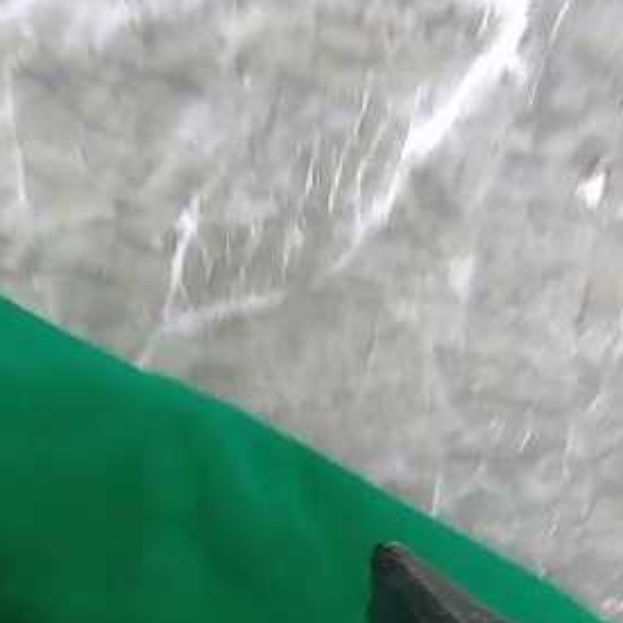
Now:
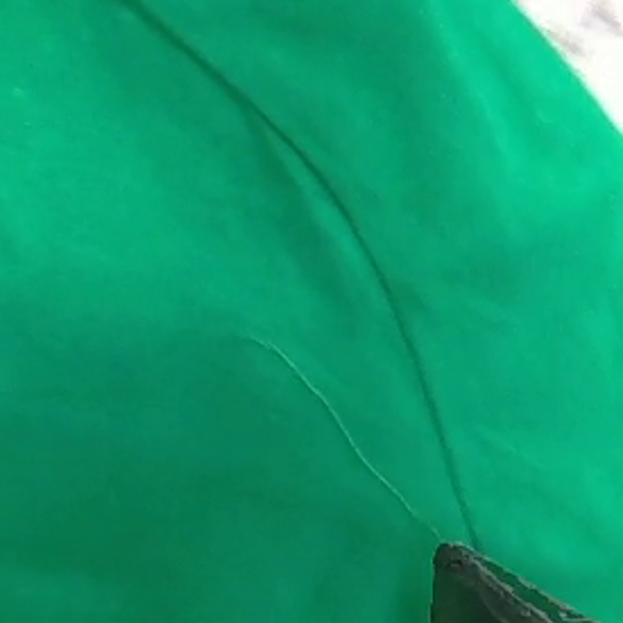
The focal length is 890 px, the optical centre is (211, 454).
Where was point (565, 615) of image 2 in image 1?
on the gripper
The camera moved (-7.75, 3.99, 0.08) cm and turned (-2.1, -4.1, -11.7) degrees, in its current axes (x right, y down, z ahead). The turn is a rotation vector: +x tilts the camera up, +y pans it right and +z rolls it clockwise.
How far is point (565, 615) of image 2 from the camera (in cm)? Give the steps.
Same point in image 1: it moves with the camera, so can't triangulate
Depth ~ 10.8 cm
